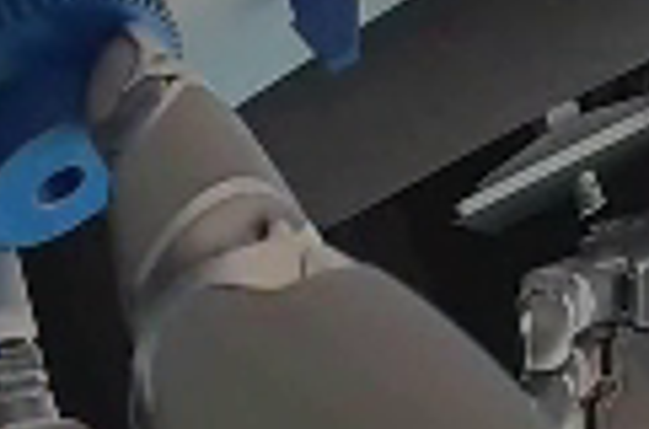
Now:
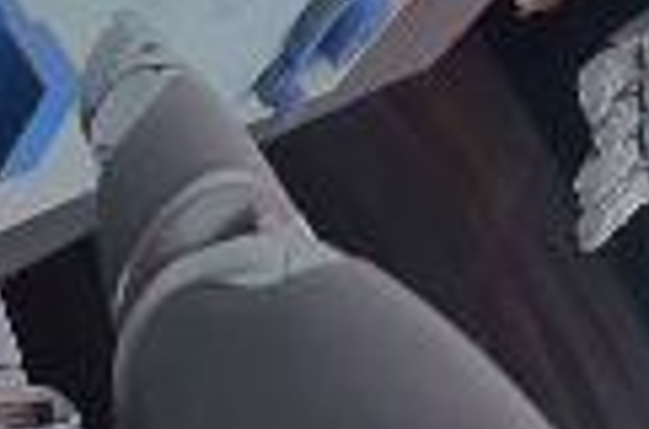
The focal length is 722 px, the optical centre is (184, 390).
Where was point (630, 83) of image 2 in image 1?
[599, 323]
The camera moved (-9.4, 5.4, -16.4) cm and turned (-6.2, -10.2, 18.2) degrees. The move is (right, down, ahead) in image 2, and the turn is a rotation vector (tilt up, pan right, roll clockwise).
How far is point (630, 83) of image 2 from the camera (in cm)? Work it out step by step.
Match in image 1: (599, 323)
Lens distortion: too large to triangulate
Estimated depth ≈ 35.6 cm
